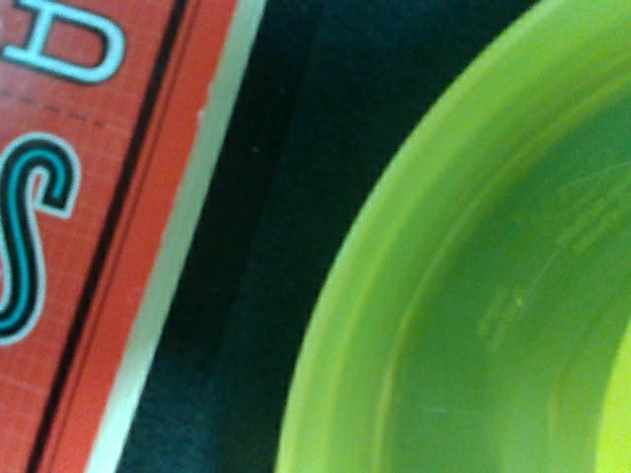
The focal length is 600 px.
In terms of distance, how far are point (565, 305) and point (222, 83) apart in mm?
66

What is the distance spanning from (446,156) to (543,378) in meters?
0.041

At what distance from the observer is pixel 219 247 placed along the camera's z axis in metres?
0.102

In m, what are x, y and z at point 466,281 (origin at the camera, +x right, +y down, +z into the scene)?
(0.025, 0.007, 0.099)

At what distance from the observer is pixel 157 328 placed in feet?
0.330

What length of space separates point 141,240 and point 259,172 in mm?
23

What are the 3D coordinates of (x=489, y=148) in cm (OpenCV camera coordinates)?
(2.7, -1.4, 9.3)

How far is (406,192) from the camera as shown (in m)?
0.086

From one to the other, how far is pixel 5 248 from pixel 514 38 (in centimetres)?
7.9

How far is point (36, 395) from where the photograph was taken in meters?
0.090

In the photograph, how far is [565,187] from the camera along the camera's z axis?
0.322 ft

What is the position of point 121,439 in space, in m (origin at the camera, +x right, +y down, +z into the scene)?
(-0.033, 0.034, 0.101)

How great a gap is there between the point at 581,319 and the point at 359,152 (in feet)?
0.149

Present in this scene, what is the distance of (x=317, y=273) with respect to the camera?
4.01 inches

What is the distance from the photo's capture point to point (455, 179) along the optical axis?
0.093 metres

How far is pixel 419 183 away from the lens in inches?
3.45

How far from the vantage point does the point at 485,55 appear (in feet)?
0.262

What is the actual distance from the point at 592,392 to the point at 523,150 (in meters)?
0.041
